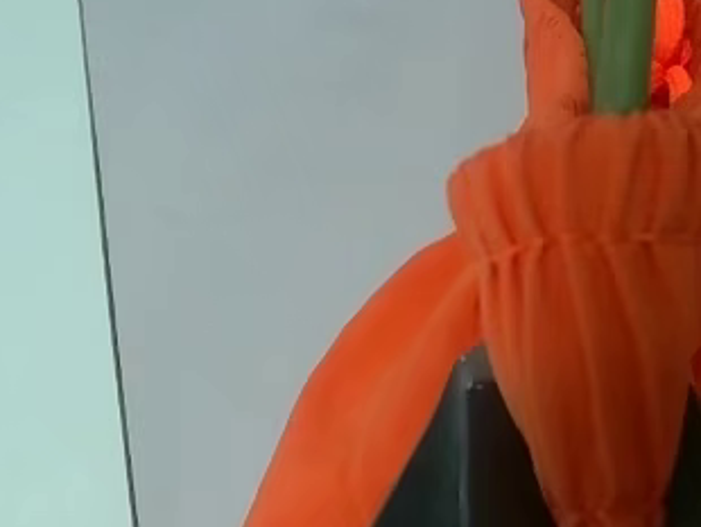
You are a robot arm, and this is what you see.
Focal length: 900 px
1. Where along the depth axis is pixel column 197, row 435, counting from the camera? Answer in a sentence.
Seen from the camera, pixel column 197, row 435 lies at a depth of 11.5 inches.
2. Say the depth of pixel column 80, row 73. Answer in a sentence.
Pixel column 80, row 73 sits 14.7 inches from the camera.
3. How far away does pixel column 78, row 168 sit from the point where this was shot? Answer in a sentence.
The range from the camera to pixel column 78, row 168 is 14.1 inches.
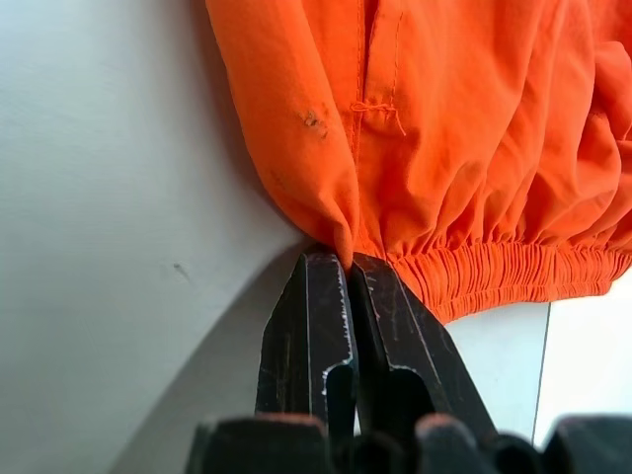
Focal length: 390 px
4. Where along the depth axis is pixel column 85, row 340, counting from the camera? Answer in a sentence.
Seen from the camera, pixel column 85, row 340 lies at a depth of 2.9 inches.
5. Say the depth of pixel column 270, row 168. Answer in a sentence.
Pixel column 270, row 168 sits 3.0 inches from the camera.
6. How far away does pixel column 42, row 314 sit from the point where this was shot? Answer in a sentence.
The range from the camera to pixel column 42, row 314 is 2.7 inches.
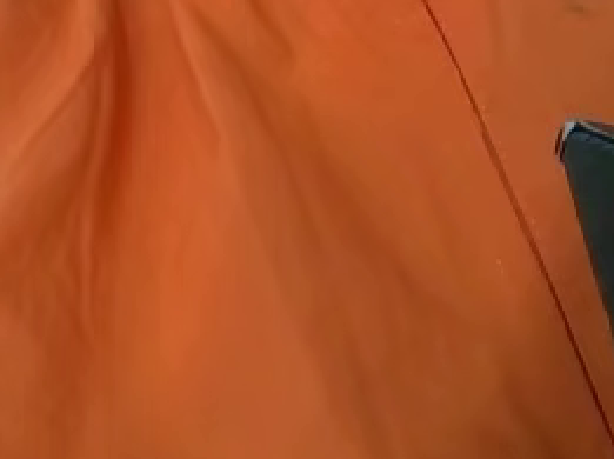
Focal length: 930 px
7. Where along the depth axis is pixel column 299, row 342, counting from the camera? Answer in a sentence.
Seen from the camera, pixel column 299, row 342 lies at a depth of 7.4 inches.
8. Say the depth of pixel column 198, row 130. Answer in a sentence.
Pixel column 198, row 130 sits 8.5 inches from the camera.
9. How far away does pixel column 198, row 198 sit from the point where this was shot? Answer in a sentence.
The range from the camera to pixel column 198, row 198 is 8.2 inches.
